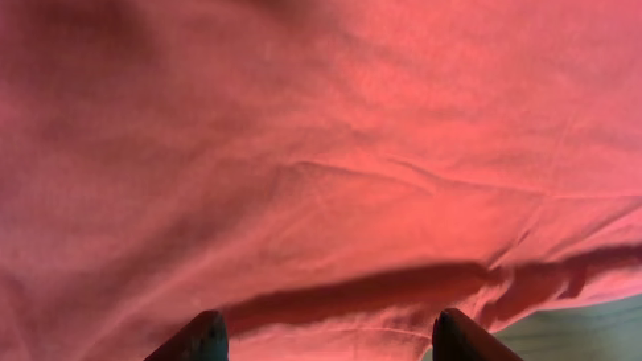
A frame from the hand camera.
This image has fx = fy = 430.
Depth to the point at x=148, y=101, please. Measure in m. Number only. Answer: 0.150
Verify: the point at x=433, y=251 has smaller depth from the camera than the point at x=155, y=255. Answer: no
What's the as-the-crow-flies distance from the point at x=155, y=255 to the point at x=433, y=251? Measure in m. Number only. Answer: 0.141
